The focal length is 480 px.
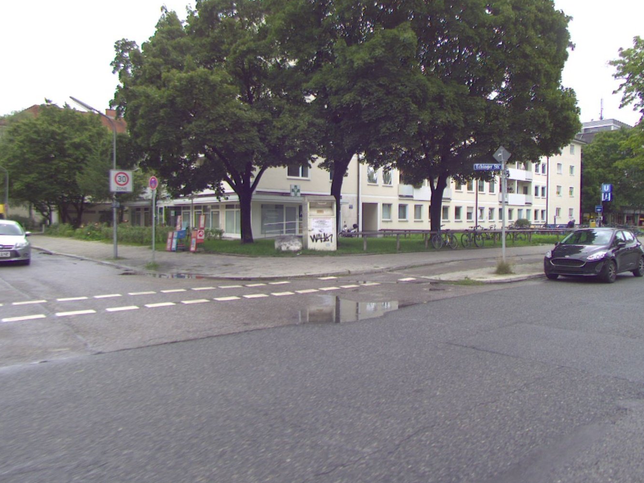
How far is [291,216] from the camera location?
1356 inches

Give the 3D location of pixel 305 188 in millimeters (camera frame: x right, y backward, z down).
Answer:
(-1197, -35221, -3800)

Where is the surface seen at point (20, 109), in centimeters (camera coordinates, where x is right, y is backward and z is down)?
(-3542, -5561, -1494)

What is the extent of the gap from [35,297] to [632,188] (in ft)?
267

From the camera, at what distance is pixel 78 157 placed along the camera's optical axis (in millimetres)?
41820

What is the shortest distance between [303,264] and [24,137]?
36.6 m

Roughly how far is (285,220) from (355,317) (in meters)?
10.5

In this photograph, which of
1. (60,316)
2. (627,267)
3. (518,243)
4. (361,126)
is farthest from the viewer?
(518,243)

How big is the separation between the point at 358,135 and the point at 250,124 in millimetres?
4296

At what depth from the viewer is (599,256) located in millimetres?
12492

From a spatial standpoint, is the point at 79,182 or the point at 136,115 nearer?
the point at 136,115

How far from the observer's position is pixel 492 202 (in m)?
52.7

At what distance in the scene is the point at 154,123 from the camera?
1851 cm

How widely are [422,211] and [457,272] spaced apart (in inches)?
1234

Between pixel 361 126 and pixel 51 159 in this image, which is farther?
pixel 51 159

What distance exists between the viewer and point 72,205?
4952 cm

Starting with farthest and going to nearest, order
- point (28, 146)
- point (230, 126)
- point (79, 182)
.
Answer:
point (28, 146)
point (79, 182)
point (230, 126)

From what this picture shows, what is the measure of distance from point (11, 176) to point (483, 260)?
43099mm

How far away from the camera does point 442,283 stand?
12285mm

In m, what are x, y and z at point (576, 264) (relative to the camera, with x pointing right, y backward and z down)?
(6.79, -12.76, 0.58)

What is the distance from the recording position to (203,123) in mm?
16165

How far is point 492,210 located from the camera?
5363cm

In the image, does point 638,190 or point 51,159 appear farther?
point 638,190
